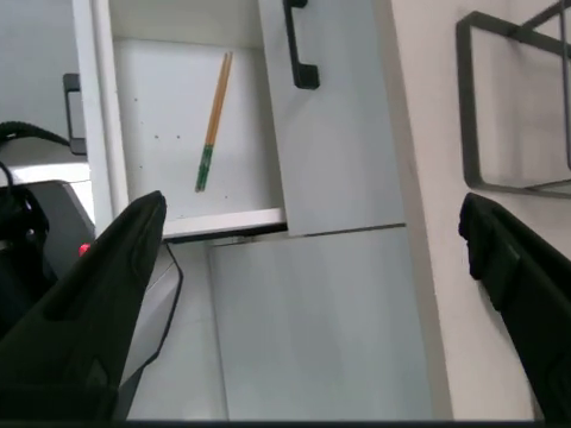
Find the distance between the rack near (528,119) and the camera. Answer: It's about 27.9 cm away.
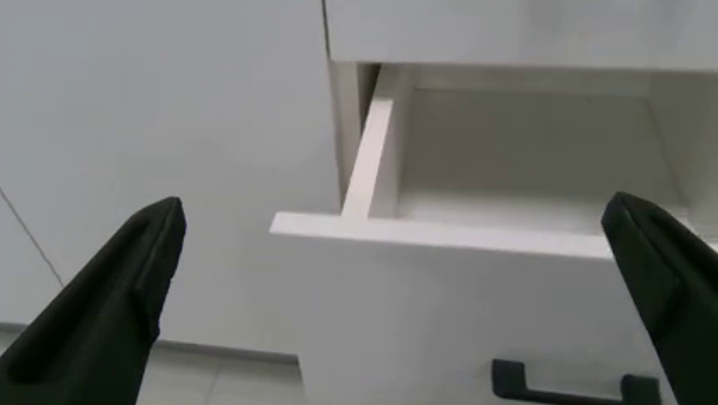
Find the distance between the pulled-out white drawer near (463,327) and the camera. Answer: It's about 32.3 cm away.
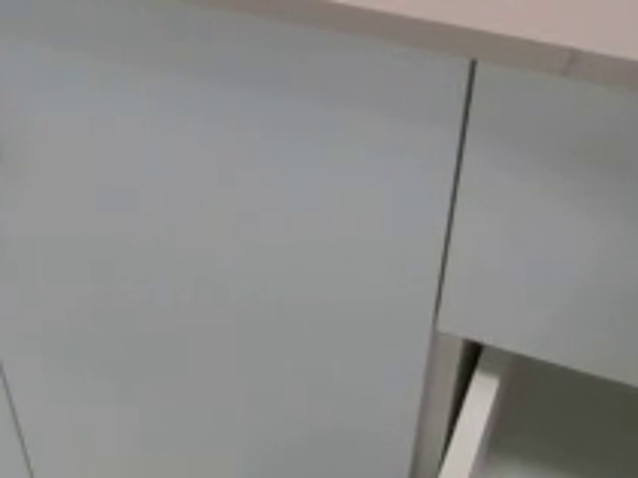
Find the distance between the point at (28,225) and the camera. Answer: It's about 73.5 cm away.
